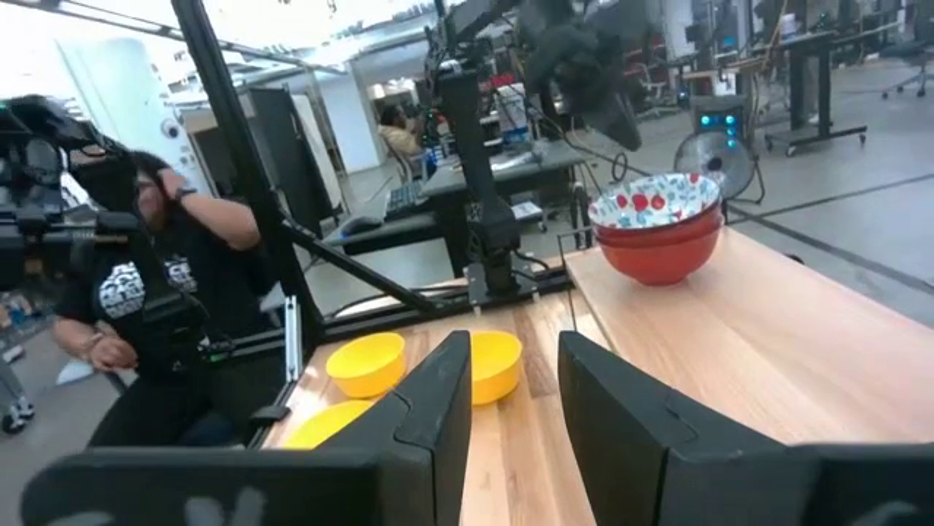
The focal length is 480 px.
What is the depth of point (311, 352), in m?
0.858
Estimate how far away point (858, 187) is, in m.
3.172
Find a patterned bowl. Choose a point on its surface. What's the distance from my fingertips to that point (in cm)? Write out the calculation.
Where the fingertips would meet: pixel (514, 346), depth ≈ 10.9 cm
Patterned bowl: pixel (653, 202), depth ≈ 49.9 cm
Ahead = object depth - fingertip depth = 49.9 - 10.9 = 39.0 cm
Right of the fingertips ≈ 18.4 cm
Down from the fingertips ≈ -8.5 cm
Distance = sqrt(ahead^2 + right^2 + down^2) = sqrt(39.0^2 + 18.4^2 + (-8.5)^2) = 44.0 cm
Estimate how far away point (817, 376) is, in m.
0.295
